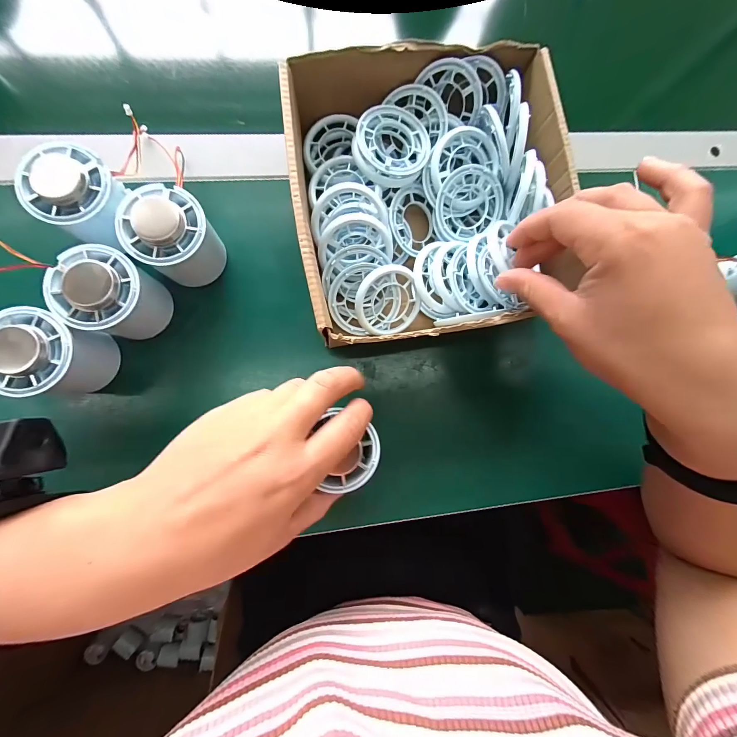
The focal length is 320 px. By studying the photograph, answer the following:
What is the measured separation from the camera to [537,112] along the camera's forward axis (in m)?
0.24

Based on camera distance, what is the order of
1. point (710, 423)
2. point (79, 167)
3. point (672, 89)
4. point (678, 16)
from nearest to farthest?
point (710, 423)
point (79, 167)
point (678, 16)
point (672, 89)

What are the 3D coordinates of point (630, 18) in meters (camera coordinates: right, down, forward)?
(0.494, -0.658, 0.602)

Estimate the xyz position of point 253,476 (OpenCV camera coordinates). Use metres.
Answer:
(-0.056, 0.052, 0.155)

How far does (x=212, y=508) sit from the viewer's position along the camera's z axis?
149 millimetres

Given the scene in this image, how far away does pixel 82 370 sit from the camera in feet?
0.79

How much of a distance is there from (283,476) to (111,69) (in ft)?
1.21

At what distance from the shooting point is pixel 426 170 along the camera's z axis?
25.4 centimetres

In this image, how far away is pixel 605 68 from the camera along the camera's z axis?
0.67 m

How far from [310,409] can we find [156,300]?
171 mm

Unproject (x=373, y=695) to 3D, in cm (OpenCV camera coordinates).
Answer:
(0.3, 18.0, 17.6)

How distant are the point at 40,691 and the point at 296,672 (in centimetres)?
101.2

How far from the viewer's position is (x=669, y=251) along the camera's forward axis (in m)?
0.14

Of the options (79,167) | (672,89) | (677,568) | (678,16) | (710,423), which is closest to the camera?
(710,423)

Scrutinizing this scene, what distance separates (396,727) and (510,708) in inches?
2.43

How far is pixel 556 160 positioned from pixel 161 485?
32.6cm

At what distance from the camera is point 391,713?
169mm

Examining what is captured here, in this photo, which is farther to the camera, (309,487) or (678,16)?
(678,16)

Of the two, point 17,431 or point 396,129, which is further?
point 396,129

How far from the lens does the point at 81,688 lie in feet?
2.51

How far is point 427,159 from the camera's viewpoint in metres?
0.25

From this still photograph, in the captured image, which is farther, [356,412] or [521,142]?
[521,142]

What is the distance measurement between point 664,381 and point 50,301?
34.4 centimetres
